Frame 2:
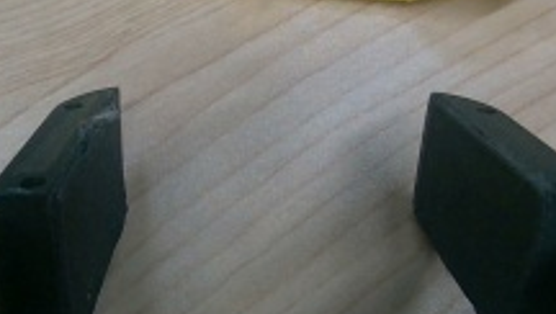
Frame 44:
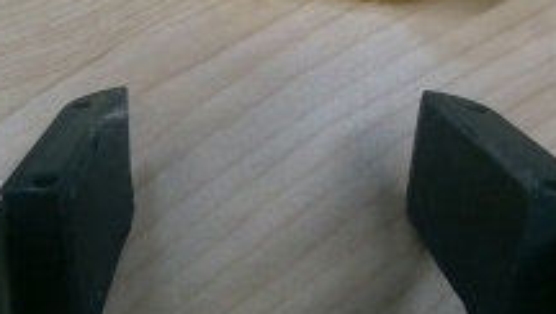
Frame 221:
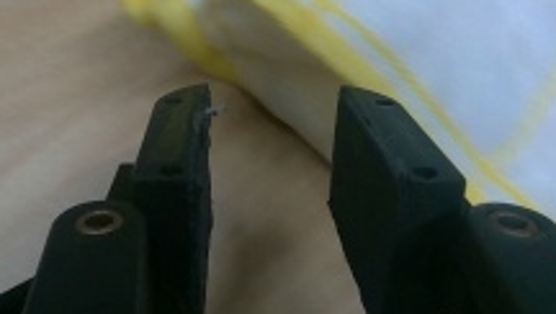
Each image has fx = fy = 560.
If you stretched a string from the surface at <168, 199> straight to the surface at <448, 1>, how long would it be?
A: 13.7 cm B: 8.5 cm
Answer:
B
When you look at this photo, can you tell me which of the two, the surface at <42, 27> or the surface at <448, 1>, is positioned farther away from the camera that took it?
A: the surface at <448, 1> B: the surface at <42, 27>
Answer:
B
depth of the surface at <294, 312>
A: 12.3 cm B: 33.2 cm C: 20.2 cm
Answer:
A
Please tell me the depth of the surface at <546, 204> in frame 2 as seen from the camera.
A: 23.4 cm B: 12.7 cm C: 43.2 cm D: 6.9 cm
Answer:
D
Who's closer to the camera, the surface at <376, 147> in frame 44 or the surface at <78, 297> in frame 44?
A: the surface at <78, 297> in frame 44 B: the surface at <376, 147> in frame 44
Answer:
A
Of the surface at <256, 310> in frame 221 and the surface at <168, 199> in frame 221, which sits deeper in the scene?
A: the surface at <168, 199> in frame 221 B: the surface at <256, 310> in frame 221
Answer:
B
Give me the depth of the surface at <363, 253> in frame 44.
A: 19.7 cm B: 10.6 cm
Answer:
B
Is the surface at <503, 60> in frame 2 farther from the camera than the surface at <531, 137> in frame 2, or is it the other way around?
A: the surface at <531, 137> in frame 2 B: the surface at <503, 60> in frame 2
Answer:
B
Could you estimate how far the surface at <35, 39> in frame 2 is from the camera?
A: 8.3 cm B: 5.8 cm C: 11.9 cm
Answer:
C
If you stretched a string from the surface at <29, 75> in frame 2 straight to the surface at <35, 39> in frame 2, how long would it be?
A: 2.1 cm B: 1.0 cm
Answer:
B
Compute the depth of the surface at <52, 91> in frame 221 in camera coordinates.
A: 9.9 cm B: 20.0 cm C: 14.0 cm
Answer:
C
